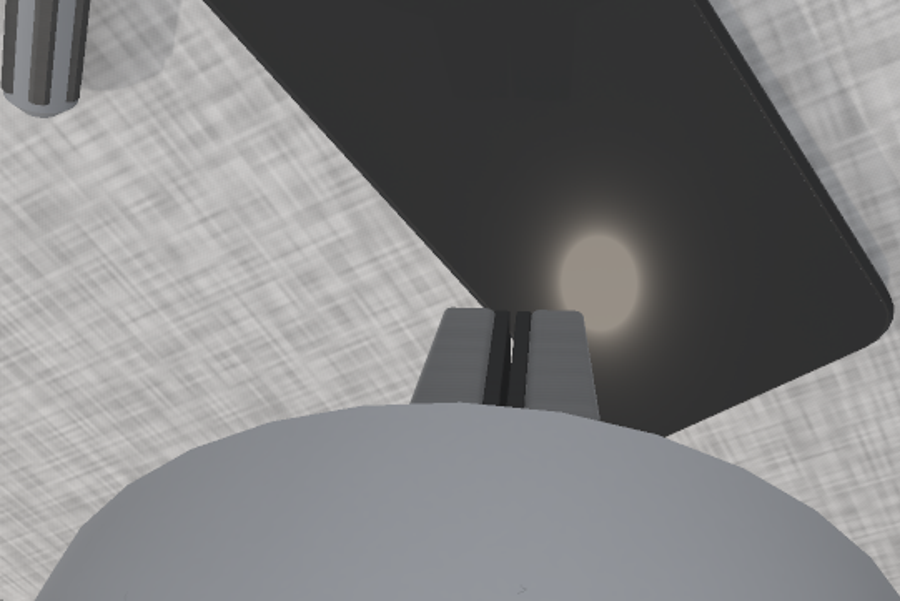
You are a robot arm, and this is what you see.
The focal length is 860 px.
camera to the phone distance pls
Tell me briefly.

Roughly 0.152 m.

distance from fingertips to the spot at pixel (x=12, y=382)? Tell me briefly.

0.147 m from the fingertips.

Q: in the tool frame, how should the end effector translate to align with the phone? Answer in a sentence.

Jog 0.001 m to the right and 0.027 m up.

